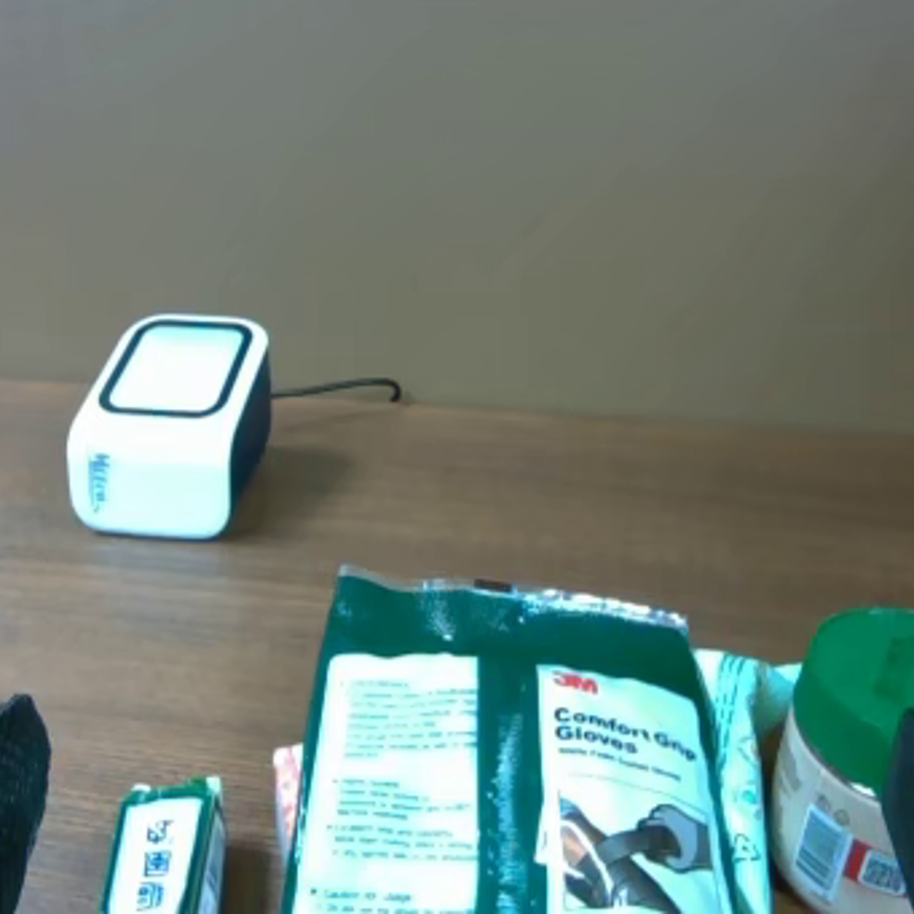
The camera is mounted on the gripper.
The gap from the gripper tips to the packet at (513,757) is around 7 in.
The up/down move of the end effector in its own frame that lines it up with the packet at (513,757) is 5 in down.
